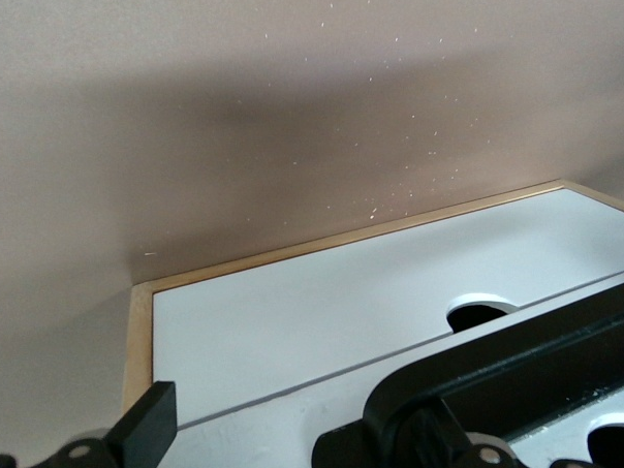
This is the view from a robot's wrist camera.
**Between the surface at column 602, row 164 and the surface at column 489, row 405, which is further from where the shot was taken? Reply in plain English.**
The more distant is the surface at column 602, row 164.

**Estimate the distance from the camera to the surface at column 254, row 403. Reply in plain English.**
I'd say 18.7 centimetres.

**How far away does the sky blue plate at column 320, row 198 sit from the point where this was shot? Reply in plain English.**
The camera can't see the sky blue plate from here.

**Give the pixel coordinates of any drawer.**
column 328, row 308

